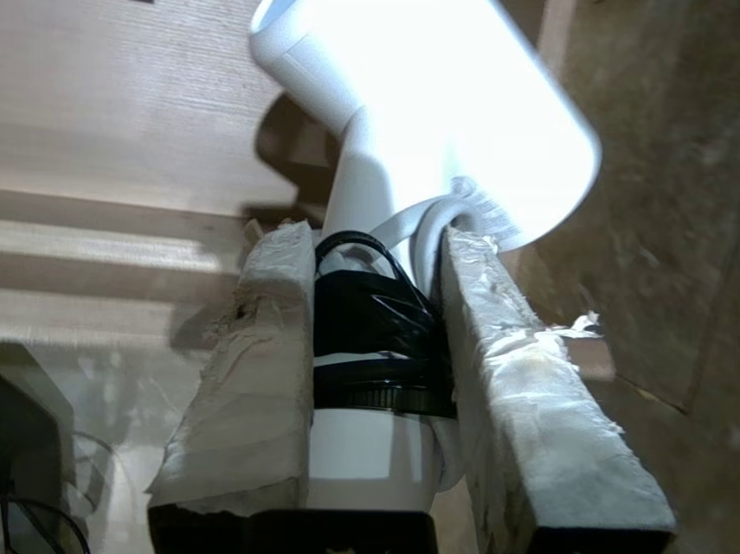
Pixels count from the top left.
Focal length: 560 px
**What is the depth value of pixel (571, 308)?
(A) 0.25 m
(B) 0.47 m**
(B) 0.47 m

**How far away does pixel (711, 336) sit from the point where this was shot?
(A) 1.19 m
(B) 0.63 m
(C) 0.34 m
(D) 2.25 m**
(C) 0.34 m

**Pixel (47, 524) and pixel (697, 518): which is further from the camera?
(A) pixel (697, 518)
(B) pixel (47, 524)**
(B) pixel (47, 524)

**Find the distance between pixel (104, 424) and the camera.
(A) 0.15 m
(B) 0.25 m
(C) 0.69 m
(D) 0.42 m**
(C) 0.69 m

